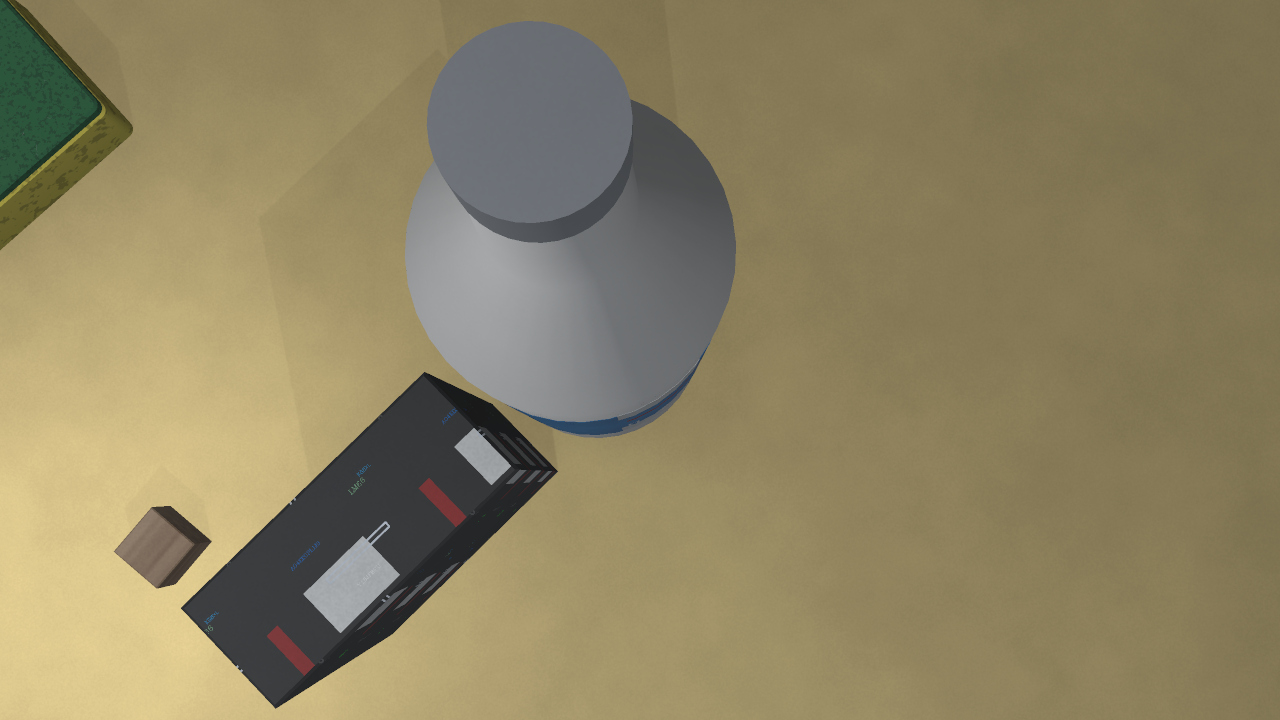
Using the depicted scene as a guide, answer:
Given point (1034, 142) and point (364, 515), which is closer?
point (364, 515)

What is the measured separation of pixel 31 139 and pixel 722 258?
28.4 centimetres

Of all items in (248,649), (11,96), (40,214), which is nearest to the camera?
(248,649)

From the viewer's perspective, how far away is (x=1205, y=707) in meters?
0.488

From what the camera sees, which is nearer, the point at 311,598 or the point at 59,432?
the point at 311,598

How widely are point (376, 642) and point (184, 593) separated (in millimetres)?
87

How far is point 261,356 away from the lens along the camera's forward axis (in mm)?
499

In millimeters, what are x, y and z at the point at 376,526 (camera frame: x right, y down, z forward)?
(-65, 41, 337)

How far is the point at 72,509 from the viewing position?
49.5 cm

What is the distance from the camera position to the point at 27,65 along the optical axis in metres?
0.471

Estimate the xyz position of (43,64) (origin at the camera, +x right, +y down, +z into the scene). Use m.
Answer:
(-0.205, -0.102, 0.471)

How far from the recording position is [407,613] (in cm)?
45.9

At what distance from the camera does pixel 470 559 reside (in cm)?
49.3

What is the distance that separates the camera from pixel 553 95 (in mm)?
200

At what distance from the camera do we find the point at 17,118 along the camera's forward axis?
1.542 ft

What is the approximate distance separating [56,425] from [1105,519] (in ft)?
1.249

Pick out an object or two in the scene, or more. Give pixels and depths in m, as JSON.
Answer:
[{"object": "box", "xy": [369, 538], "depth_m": 0.337}, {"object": "bottle", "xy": [565, 235], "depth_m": 0.213}]

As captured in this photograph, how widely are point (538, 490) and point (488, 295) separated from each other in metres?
0.226
